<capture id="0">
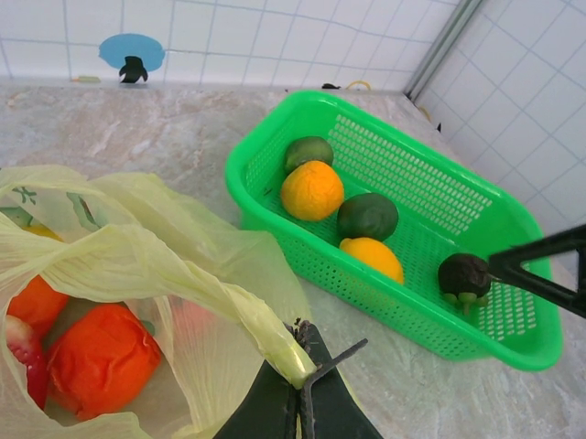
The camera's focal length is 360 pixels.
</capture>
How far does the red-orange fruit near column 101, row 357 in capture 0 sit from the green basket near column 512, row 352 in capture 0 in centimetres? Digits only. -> 33.3
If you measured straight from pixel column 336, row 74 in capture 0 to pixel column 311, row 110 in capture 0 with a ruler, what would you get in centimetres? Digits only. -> 30.6
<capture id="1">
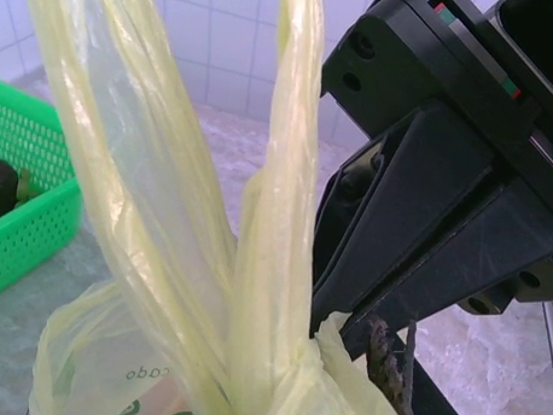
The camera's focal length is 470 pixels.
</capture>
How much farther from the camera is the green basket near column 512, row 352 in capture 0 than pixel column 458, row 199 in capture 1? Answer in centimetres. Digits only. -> 21.0
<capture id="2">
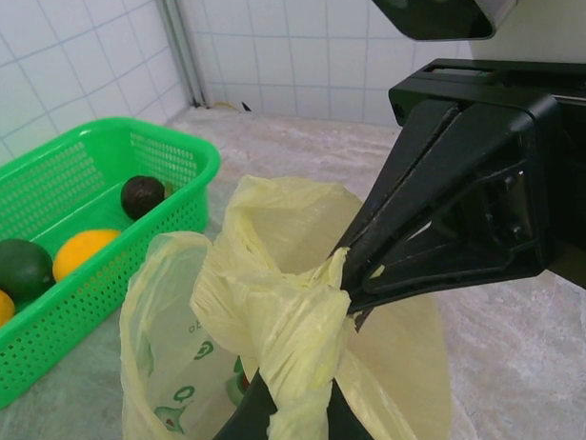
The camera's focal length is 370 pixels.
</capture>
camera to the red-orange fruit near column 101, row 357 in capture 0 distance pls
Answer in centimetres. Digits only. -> 23.7
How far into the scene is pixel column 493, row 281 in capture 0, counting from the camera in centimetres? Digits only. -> 44.3
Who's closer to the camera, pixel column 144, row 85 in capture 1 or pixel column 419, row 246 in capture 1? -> pixel column 144, row 85 in capture 1
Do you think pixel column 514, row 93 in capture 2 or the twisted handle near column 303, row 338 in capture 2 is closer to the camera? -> twisted handle near column 303, row 338 in capture 2
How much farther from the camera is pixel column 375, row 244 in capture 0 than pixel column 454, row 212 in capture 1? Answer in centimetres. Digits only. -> 28.7
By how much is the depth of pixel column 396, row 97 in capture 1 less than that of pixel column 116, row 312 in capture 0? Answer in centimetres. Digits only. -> 13.9
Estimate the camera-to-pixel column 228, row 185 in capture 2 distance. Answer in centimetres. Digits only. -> 54.6
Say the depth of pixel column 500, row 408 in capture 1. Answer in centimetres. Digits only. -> 39.0
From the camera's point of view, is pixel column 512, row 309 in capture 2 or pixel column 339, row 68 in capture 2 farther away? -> pixel column 339, row 68 in capture 2
